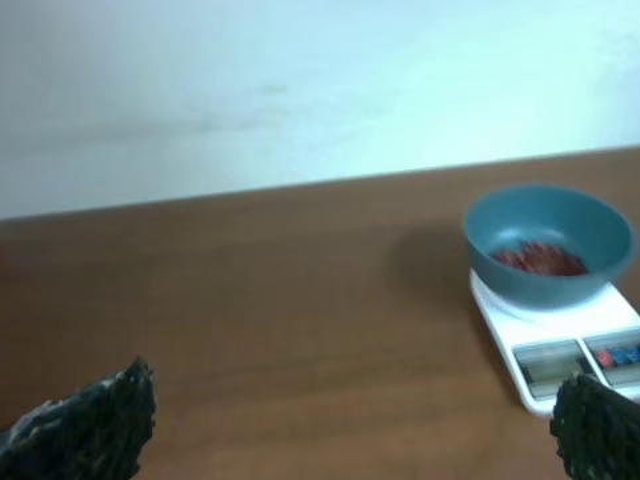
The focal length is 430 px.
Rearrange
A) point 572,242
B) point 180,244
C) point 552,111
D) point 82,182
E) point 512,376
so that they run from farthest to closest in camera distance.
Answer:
point 82,182, point 552,111, point 180,244, point 572,242, point 512,376

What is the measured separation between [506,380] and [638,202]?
415 mm

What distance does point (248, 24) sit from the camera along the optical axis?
626mm

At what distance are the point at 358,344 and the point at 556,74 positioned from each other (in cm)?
55.5

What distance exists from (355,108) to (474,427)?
50.6 cm

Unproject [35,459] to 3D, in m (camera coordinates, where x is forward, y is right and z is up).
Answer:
(0.066, -0.040, -0.031)

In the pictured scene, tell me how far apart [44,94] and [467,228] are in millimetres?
637

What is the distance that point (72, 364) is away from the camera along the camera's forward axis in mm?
503

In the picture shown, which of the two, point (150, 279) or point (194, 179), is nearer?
point (150, 279)

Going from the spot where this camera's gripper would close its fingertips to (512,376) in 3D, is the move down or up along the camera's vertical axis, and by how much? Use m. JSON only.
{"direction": "down", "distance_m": 0.098}

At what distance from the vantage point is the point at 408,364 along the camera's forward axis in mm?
442

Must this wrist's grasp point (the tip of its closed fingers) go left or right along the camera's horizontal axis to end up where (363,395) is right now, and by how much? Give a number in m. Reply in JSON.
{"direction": "right", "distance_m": 0.034}

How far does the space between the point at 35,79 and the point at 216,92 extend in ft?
0.830

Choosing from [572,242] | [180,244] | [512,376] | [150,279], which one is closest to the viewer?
[512,376]

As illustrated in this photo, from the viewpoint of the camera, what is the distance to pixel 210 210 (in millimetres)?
737

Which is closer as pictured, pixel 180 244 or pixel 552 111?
pixel 180 244

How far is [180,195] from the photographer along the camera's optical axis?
2.568 ft

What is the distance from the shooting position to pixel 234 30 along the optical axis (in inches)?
24.77

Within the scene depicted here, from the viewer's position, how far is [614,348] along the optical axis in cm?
39.5

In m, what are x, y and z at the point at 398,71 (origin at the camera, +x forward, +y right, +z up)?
(0.665, 0.122, 0.263)

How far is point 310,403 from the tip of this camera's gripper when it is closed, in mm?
350

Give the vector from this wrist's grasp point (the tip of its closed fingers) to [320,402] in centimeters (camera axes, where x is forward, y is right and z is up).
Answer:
(32.6, -0.7, -12.3)

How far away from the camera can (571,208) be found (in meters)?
0.477

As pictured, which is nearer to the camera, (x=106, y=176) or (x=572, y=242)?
(x=572, y=242)

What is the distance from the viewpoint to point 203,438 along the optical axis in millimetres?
409

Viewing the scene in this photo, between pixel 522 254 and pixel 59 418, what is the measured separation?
502mm

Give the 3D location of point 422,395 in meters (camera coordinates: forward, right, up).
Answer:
(0.411, 0.099, -0.151)
